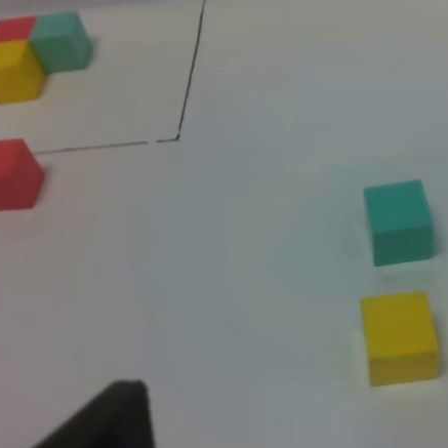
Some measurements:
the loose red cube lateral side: left
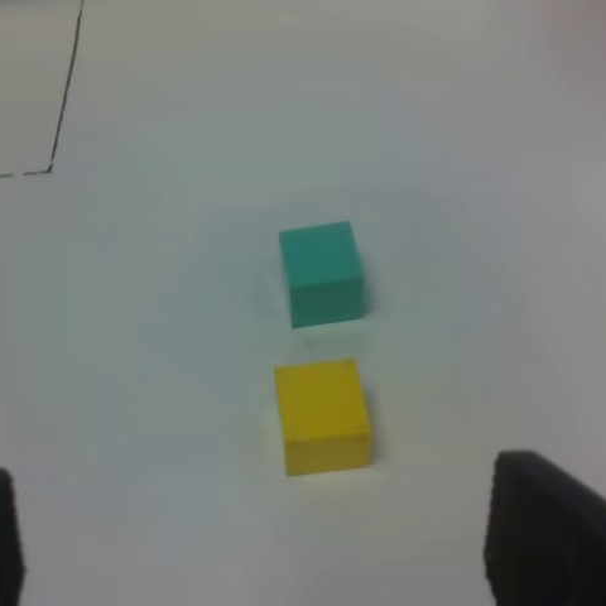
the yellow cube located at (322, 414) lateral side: right
